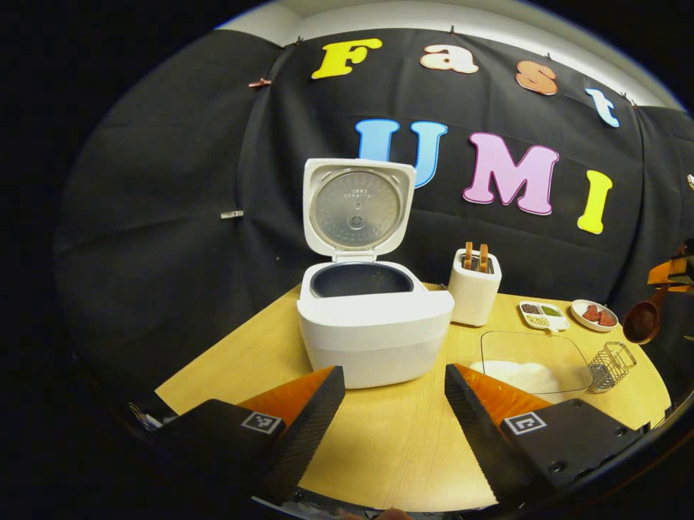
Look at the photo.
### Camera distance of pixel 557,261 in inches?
23.6 inches

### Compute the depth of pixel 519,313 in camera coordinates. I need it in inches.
21.1 inches

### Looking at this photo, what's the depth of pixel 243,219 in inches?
35.8 inches

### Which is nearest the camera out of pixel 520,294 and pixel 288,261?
pixel 520,294

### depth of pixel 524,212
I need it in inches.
24.2 inches

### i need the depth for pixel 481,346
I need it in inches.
16.8 inches

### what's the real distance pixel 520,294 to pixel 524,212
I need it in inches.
14.2 inches

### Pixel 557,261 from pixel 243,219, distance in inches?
50.5 inches

